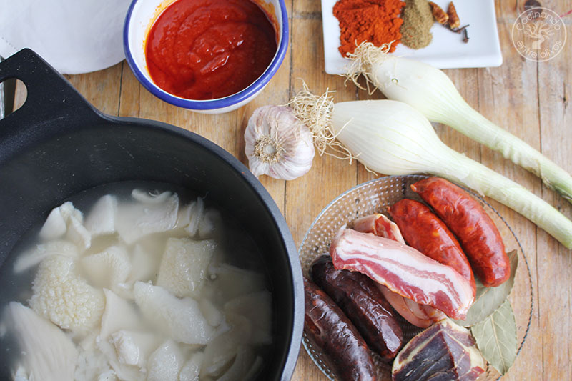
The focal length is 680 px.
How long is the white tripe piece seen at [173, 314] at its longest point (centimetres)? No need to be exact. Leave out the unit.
7
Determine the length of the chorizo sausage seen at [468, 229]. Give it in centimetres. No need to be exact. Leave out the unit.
10
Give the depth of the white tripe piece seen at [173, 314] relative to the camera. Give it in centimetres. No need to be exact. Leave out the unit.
49
